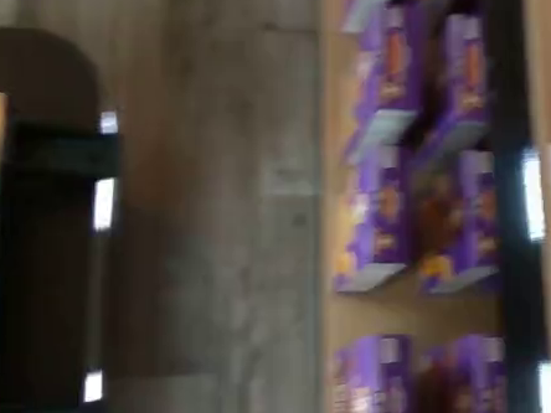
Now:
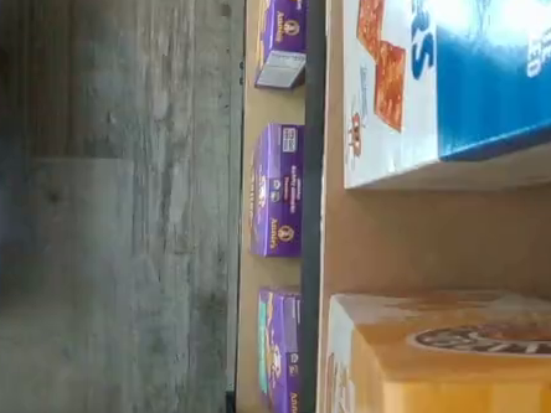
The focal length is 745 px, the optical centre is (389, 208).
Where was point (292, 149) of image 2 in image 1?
[394, 359]
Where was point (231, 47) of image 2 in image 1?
[305, 256]
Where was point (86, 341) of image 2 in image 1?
out of view
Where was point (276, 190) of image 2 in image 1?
[379, 404]
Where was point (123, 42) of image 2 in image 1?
[204, 258]
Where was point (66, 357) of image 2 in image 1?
out of view
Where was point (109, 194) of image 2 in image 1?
[189, 411]
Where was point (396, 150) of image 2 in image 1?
out of view
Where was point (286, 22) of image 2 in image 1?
[381, 238]
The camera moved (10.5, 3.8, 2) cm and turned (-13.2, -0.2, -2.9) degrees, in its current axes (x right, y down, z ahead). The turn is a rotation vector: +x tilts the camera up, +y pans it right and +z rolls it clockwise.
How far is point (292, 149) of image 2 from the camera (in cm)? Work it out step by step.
Match in image 1: (394, 359)
Lens distortion: small
Corrected for the turn = (394, 359) rotated by (13.2, 0.2, 2.9) degrees = (393, 186)
Disparity in x = 393 - 292 = 101 px
Pixels from centre = 393 - 389 = 4 px
Depth = (focal length × move right - pixels from centre × move ahead) / disparity = (745 × 10.5 - 4 × 2) / 101 = (7822.5 - 8) / 101 = 7814.5 / 101 = 77.4 cm
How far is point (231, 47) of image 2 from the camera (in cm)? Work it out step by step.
Match in image 1: (305, 256)
Lens distortion: small
Corrected for the turn = (305, 256) rotated by (13.2, 0.2, 2.9) degrees = (309, 79)
Disparity in x = 309 - 231 = 78 px
Pixels from centre = 309 - 389 = -80 px
Depth = (focal length × move right - pixels from centre × move ahead) / disparity = (745 × 10.5 - (-80) × 2) / 78 = (7822.5 - (-160)) / 78 = 7982.5 / 78 = 102.3 cm
